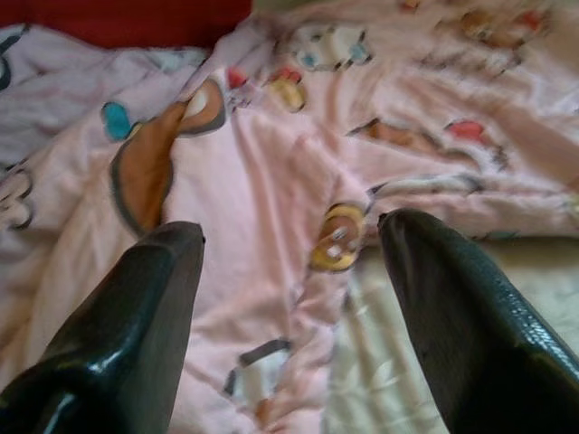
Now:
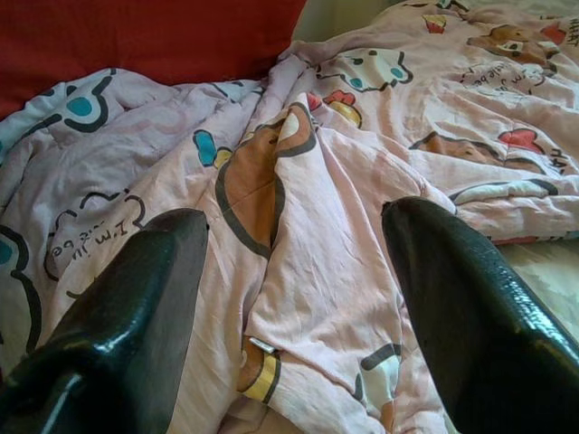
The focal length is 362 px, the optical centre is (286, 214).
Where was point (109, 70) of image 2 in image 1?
[21, 29]
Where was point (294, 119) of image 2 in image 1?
[201, 97]
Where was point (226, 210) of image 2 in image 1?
[117, 190]
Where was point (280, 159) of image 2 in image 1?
[176, 139]
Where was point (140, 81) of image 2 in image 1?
[60, 43]
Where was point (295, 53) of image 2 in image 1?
[251, 25]
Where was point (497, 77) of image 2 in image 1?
[457, 65]
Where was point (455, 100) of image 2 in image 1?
[408, 87]
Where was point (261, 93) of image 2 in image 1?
[198, 66]
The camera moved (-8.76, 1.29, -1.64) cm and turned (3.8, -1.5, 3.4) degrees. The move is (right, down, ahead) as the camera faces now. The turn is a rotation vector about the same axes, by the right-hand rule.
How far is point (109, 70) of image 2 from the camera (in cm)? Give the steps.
Same point in image 1: (21, 29)
Lens distortion: small
With the camera's turn undone = (21, 29) rotated by (-3.8, 1.5, -3.4) degrees = (33, 76)
Disparity in x = 33 - 109 = -76 px
Pixels from centre = 33 - 286 = -253 px
Depth = (focal length * move right - pixels from centre * move ahead) / disparity = (362 * (-8.76) - (-253) * (-1.64)) / (-76) = (-3171.12 - 414.92) / (-76) = -3586.04 / (-76) = 47.2 cm
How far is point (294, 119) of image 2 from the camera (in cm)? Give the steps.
Same point in image 1: (201, 97)
Lens distortion: small
With the camera's turn undone = (201, 97) rotated by (-3.8, 1.5, -3.4) degrees = (206, 128)
Disparity in x = 206 - 294 = -88 px
Pixels from centre = 206 - 286 = -80 px
Depth = (focal length * move right - pixels from centre * move ahead) / disparity = (362 * (-8.76) - (-80) * (-1.64)) / (-88) = (-3171.12 - 131.2) / (-88) = -3302.32 / (-88) = 37.5 cm
